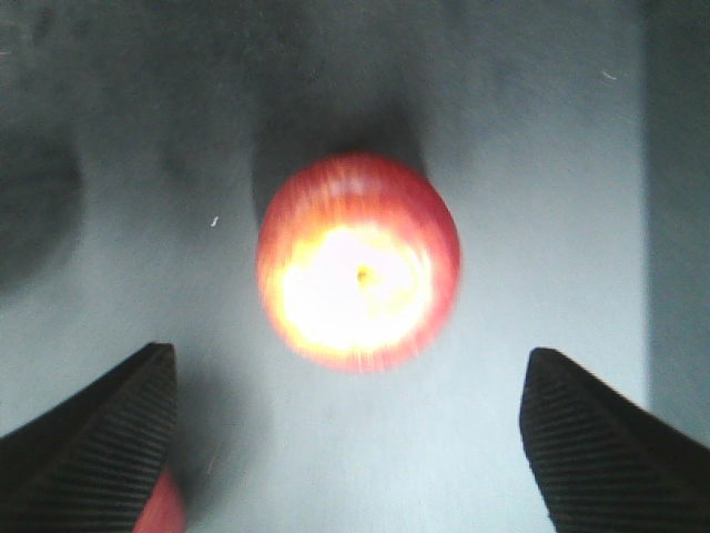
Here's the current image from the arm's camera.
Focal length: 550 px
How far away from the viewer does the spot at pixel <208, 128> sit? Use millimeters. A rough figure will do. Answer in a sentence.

The range from the camera to the spot at pixel <208, 128> is 241 millimetres.

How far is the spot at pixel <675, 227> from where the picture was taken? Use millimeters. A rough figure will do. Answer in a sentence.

The camera depth at the spot at pixel <675, 227> is 247 millimetres.

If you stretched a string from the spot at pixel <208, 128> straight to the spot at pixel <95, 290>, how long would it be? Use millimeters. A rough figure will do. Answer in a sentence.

The real-world distance between the spot at pixel <208, 128> and the spot at pixel <95, 290> is approximately 89 millimetres.

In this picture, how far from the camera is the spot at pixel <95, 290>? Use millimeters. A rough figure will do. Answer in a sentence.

From the lens, the spot at pixel <95, 290> is about 250 millimetres away.

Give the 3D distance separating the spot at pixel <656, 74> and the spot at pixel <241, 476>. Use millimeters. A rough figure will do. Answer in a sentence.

Measured point to point, the spot at pixel <656, 74> and the spot at pixel <241, 476> are 259 millimetres apart.

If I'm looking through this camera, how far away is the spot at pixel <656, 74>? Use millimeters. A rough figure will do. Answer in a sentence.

Looking through the camera, the spot at pixel <656, 74> is about 240 millimetres away.

